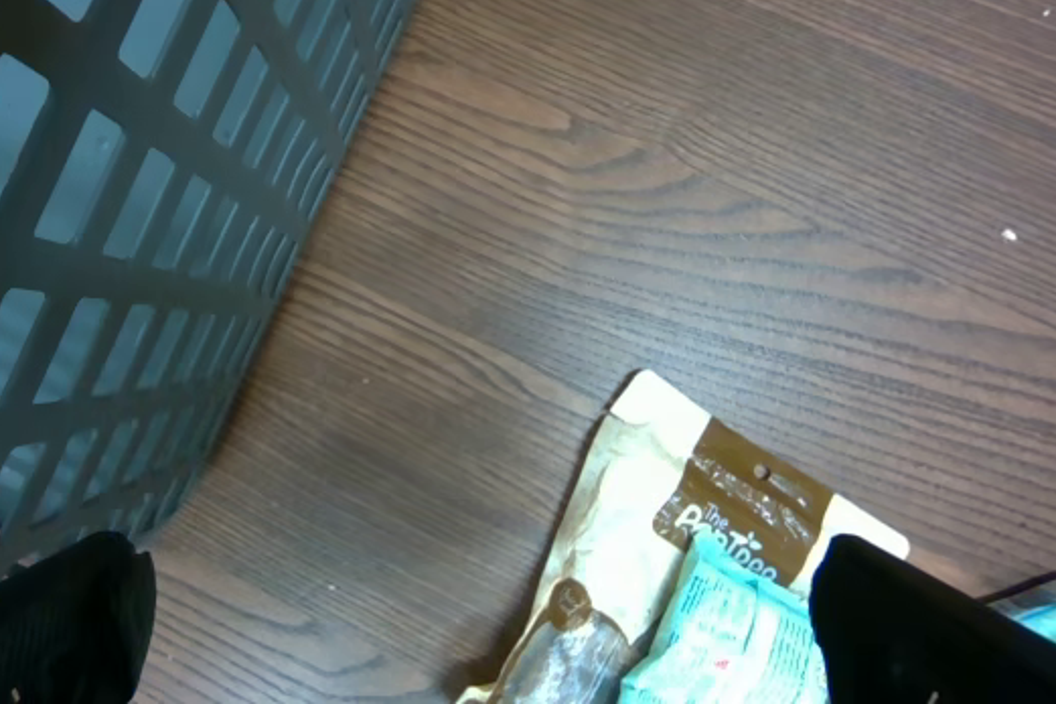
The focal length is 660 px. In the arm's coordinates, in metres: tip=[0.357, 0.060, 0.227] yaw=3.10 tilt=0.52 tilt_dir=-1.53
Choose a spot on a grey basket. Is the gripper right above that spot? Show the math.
Grey basket: at (61, 437)
Spot straight below the gripper: (479, 436)
Gap right in the image ≈ -0.108 m
Gap up in the image ≈ 0.013 m
Image right, in the arm's axes = (cos(yaw), sin(yaw)) = (cos(3.10), sin(3.10)) = (-0.999, 0.042)
Image up, in the arm's axes = (-sin(yaw), cos(yaw)) = (-0.042, -0.999)
Move = gap right · image right + gap up · image up = -0.108 · (-0.999, 0.042) + 0.013 · (-0.042, -0.999) = (0.107, -0.018) m
New position = tip + move = (0.357, 0.060) + (0.107, -0.018) = (0.464, 0.042) m
Distance to move = √(0.107² + (-0.018)²) = 0.109 m
Lined up (within 0.02 m)? 0.109 ≥ 0.02, so no
